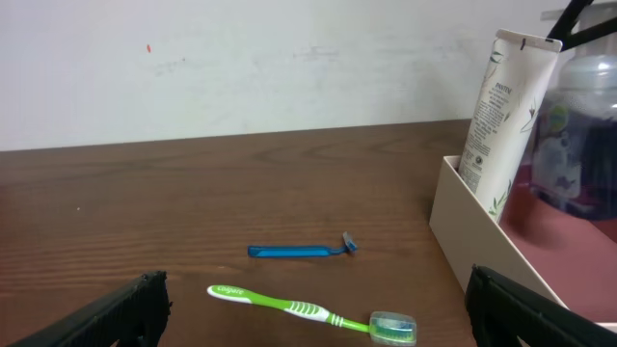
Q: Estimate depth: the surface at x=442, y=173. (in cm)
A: approx. 31.9 cm
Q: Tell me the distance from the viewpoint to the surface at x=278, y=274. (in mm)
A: approx. 314 mm
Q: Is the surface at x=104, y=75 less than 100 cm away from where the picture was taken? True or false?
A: true
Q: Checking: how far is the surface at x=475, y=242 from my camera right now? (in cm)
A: approx. 27.4 cm
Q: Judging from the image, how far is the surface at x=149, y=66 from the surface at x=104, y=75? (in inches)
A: approx. 3.1 in
